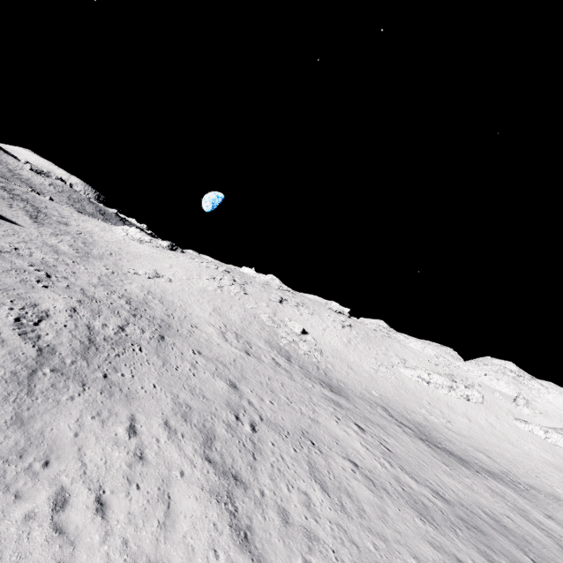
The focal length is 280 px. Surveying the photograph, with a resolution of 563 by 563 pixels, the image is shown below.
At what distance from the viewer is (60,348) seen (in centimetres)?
1378

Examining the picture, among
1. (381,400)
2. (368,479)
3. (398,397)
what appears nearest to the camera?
(368,479)

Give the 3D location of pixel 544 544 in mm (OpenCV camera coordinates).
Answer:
(14744, 14813, 15799)

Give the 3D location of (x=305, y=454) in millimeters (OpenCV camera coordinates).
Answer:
(1275, 9051, 14667)

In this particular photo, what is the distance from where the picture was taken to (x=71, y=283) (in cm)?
2312

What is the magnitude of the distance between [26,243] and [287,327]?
30.9 meters

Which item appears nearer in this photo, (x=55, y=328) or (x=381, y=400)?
(x=55, y=328)

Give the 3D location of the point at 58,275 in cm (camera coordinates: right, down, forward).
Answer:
(-1864, -43, 2367)

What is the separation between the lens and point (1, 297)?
604 inches

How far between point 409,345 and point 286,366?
132 ft

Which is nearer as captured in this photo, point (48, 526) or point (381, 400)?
point (48, 526)

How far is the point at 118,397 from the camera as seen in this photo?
12511mm

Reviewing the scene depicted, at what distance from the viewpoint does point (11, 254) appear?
76.0 feet

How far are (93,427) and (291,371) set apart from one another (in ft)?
62.3

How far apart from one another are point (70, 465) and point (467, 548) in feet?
54.9

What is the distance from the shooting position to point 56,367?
12.4 meters

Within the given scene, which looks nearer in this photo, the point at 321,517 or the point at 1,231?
the point at 321,517

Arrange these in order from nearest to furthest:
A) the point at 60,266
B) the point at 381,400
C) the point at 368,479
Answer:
1. the point at 368,479
2. the point at 60,266
3. the point at 381,400

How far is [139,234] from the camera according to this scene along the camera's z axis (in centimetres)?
5533

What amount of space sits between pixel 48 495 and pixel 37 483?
519 millimetres

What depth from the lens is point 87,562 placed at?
673cm

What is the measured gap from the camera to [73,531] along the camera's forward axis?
7.18 meters

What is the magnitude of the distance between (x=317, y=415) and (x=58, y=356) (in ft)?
51.6
